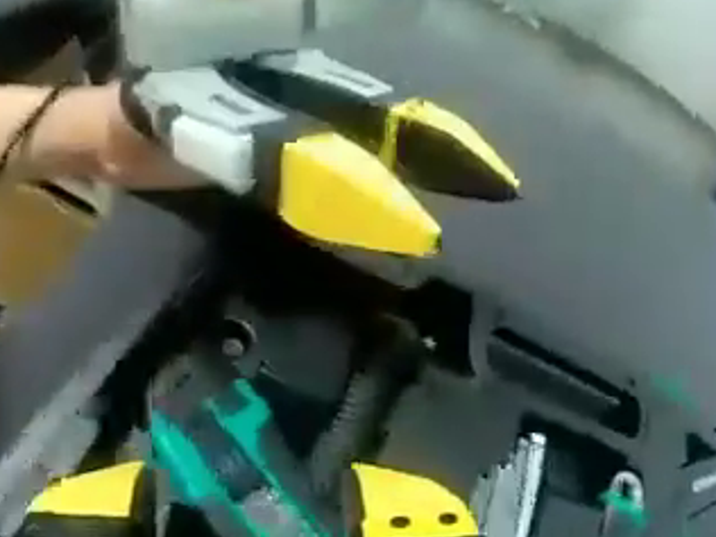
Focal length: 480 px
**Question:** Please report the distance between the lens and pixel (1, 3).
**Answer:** 370 mm

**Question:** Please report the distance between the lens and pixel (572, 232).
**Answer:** 318 mm

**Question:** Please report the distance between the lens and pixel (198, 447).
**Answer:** 138 mm

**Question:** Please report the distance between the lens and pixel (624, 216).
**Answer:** 373 mm

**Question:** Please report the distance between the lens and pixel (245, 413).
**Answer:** 153 mm

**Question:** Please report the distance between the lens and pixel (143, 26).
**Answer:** 162 mm

